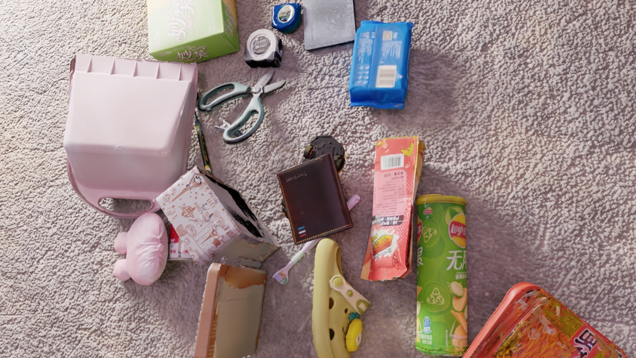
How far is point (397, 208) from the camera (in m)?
0.630
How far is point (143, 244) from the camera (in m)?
0.755
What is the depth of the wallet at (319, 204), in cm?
70.6
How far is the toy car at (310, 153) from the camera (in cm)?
74.0
